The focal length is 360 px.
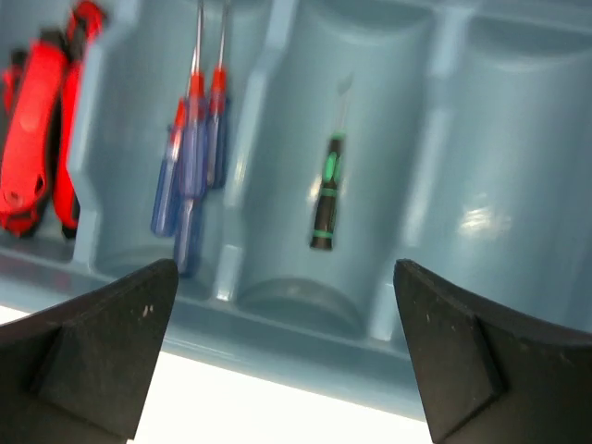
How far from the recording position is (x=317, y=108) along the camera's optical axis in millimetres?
294

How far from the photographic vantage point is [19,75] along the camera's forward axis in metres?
0.290

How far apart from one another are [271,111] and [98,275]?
0.183 meters

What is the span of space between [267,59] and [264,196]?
3.72 inches

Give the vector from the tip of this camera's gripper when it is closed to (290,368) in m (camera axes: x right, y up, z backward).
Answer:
(0.001, -0.074, -0.081)

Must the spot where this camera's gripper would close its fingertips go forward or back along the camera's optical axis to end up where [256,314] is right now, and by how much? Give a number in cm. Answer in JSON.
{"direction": "forward", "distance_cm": 12.2}

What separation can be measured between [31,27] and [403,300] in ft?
1.216

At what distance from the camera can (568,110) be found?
26.8cm

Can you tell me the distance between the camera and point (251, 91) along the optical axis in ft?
0.779

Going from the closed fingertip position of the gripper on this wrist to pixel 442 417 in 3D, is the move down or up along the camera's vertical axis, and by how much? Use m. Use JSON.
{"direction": "down", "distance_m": 0.037}

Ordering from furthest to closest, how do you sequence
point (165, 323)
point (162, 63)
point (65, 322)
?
point (162, 63), point (165, 323), point (65, 322)

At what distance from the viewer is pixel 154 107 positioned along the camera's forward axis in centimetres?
29.4

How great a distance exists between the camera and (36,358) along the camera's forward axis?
7.1 cm

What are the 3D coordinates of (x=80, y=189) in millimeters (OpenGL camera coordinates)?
(-159, 28, -262)

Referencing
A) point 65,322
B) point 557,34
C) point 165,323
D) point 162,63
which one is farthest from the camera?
point 162,63

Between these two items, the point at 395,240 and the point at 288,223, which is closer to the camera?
the point at 395,240

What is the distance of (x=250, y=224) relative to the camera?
0.842ft

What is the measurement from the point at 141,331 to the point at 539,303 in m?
0.273

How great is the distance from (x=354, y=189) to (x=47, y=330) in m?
0.247

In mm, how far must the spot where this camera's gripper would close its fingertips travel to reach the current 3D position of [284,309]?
147

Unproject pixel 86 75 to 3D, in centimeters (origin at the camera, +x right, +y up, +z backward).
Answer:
(-14.5, 10.4, -24.4)

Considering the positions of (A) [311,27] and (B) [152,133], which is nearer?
(A) [311,27]

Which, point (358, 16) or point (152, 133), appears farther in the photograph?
point (152, 133)

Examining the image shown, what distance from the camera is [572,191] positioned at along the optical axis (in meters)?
0.259

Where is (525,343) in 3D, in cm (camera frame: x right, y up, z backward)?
(4.0, -2.1, -6.3)

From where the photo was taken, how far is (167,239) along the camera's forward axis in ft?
1.029

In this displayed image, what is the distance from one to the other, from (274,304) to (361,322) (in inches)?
2.76
